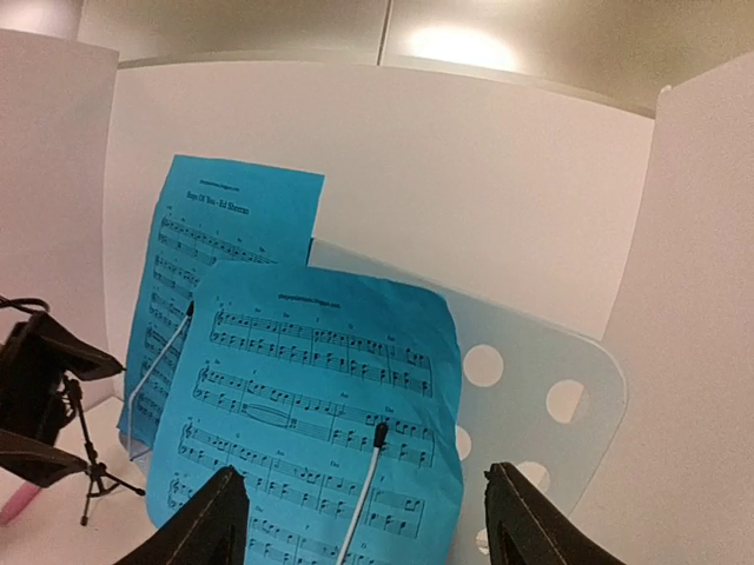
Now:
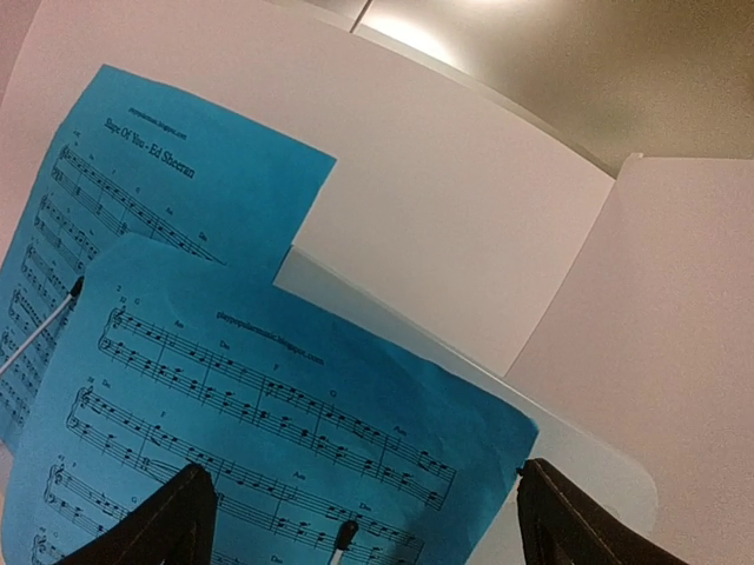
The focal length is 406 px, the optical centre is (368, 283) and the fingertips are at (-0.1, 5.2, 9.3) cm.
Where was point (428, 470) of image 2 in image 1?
[415, 364]
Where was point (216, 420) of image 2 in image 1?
[287, 368]
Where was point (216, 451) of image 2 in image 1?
[289, 389]
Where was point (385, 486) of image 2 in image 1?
[397, 388]
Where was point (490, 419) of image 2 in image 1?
[424, 305]
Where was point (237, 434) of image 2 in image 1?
[301, 374]
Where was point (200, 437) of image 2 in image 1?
[279, 381]
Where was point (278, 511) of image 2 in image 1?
[333, 425]
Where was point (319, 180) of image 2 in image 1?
[318, 192]
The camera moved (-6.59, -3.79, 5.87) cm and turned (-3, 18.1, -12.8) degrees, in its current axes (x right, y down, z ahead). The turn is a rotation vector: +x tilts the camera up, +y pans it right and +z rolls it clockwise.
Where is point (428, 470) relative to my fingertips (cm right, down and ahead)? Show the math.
Same point in image 1: (415, 364)
Lens distortion: large, but it mostly cancels out here
Corrected for the turn = (415, 364) rotated by (3, -18.1, 12.8) degrees = (269, 337)
Shift in x = 269 - 428 = -159 px
Pixels from centre = 269 - 368 = -99 px
Depth = (focal length · move right - pixels from centre · move ahead) / shift = (406 · (-6.59) - (-99) · 5.87) / (-159) = (-2675.54 - (-581.13)) / (-159) = -2094.41 / (-159) = 13.2 cm
Right of the camera ≈ 2.1 cm
Down from the camera ≈ 6.6 cm
Offset = (right, down, depth) - fingertips = (2.1, 6.6, 13.2) - (-0.1, 5.2, 9.3) = (2.2, 1.4, 3.9) cm
If I closed now, would that point be between the fingertips? no
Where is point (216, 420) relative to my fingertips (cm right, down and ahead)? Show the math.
Same point in image 1: (287, 368)
Lens distortion: too large to triangulate
Estimated depth ≈ 15.4 cm
Right of the camera ≈ -6.3 cm
Down from the camera ≈ 5.7 cm
Offset = (right, down, depth) - fingertips = (-6.3, 5.7, 15.4) - (-0.1, 5.2, 9.3) = (-6.2, 0.5, 6.1) cm
If I closed now, would that point be between the fingertips? no
